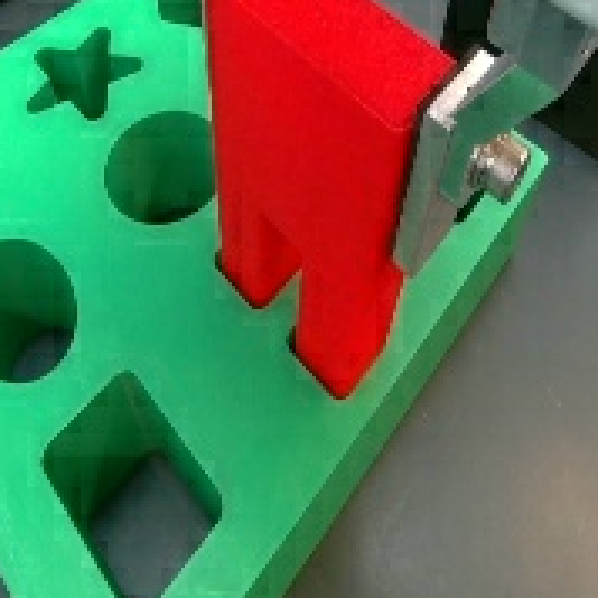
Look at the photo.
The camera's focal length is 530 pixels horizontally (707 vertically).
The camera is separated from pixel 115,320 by 19 cm.
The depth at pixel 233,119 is 14 cm.
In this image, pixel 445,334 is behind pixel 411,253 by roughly 9 cm.
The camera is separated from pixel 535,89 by 9 cm.
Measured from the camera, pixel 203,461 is 17 cm away.
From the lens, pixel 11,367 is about 23 cm away.
